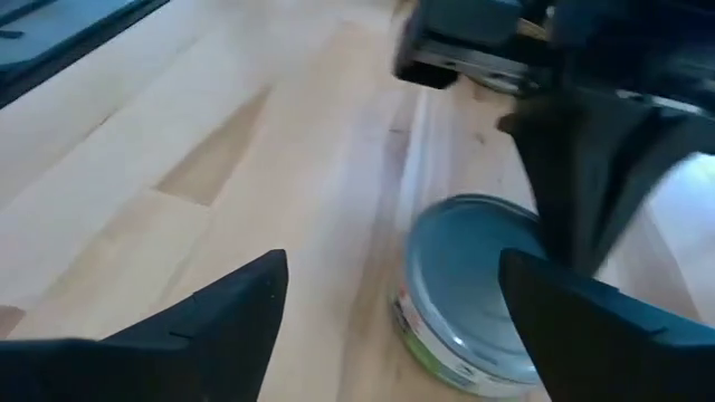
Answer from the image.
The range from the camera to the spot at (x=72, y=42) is 0.247 m.
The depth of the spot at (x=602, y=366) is 0.067 m.
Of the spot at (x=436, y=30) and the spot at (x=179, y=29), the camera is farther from the spot at (x=179, y=29).
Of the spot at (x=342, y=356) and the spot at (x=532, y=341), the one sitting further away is the spot at (x=342, y=356).
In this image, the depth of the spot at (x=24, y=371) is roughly 0.035 m.
